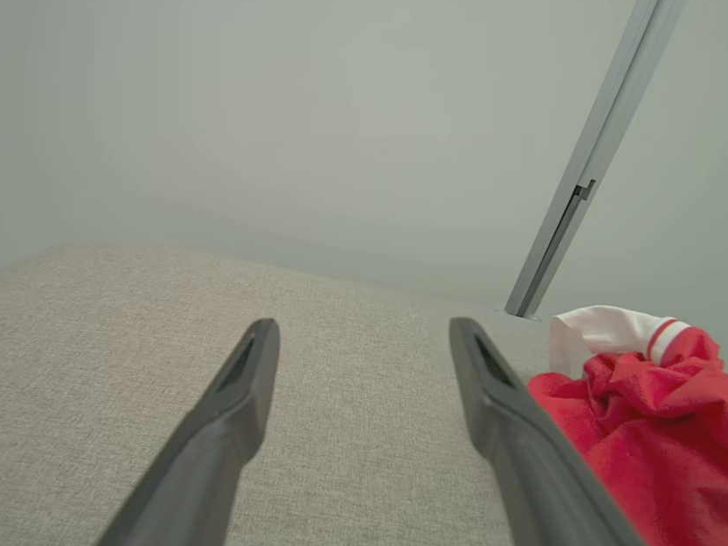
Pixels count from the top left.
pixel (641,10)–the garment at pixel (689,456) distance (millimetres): 655
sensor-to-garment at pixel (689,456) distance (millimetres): 186
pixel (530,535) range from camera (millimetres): 60
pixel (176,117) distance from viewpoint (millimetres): 658
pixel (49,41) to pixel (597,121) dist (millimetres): 808
